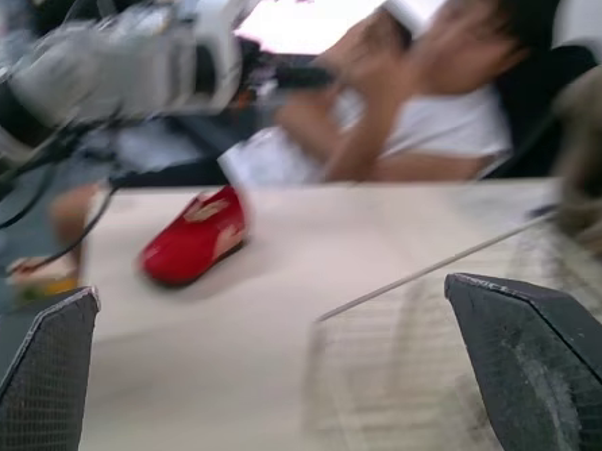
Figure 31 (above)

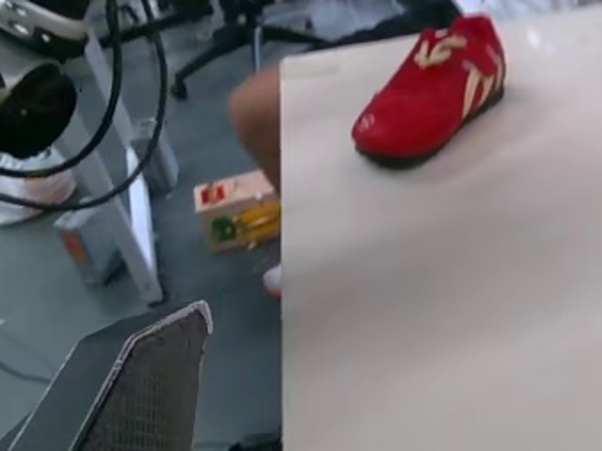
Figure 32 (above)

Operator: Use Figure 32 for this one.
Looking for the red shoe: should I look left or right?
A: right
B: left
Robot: A
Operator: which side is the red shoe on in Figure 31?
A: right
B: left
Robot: B
